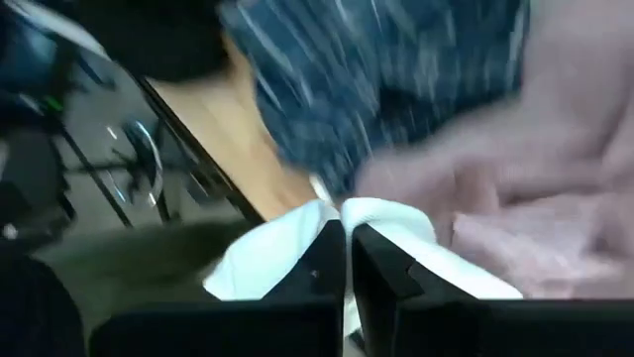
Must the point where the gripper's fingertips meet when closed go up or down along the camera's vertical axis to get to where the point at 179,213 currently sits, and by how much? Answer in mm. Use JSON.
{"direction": "down", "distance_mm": 181}

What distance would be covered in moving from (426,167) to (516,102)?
0.262 feet

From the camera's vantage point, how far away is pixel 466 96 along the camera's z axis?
0.259 m

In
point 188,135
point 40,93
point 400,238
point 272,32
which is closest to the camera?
point 400,238

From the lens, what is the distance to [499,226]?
0.232m

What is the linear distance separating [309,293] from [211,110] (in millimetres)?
461

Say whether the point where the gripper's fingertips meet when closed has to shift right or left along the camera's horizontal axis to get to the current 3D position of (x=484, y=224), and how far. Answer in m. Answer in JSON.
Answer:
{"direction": "right", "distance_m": 0.106}

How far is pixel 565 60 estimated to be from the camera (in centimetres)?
23.3

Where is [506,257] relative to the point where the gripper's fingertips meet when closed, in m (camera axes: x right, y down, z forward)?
(0.118, 0.037, 0.117)

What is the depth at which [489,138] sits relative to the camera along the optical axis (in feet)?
0.722

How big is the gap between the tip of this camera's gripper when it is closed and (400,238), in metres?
0.016

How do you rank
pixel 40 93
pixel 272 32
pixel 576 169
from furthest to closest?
pixel 40 93, pixel 272 32, pixel 576 169

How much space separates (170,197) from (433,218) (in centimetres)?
189.0

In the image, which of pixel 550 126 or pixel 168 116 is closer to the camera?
pixel 550 126

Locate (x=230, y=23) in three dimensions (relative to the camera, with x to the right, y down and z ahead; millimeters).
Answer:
(-104, -174, 357)

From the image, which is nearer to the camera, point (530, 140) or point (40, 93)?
point (530, 140)

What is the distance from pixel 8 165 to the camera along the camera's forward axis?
1.374 metres

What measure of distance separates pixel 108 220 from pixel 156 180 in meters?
0.649

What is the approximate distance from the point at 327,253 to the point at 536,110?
215 mm

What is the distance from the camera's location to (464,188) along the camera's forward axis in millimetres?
240

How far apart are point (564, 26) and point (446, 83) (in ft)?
0.280

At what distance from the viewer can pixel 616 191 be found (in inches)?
8.15

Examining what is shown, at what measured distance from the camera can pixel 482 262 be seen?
231mm

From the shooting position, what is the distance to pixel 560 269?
0.215 meters

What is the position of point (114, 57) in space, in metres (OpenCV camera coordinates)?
(-0.304, -0.177, 0.462)

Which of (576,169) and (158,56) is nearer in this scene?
(576,169)

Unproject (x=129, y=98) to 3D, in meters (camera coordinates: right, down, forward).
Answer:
(-1.187, -0.490, 1.946)
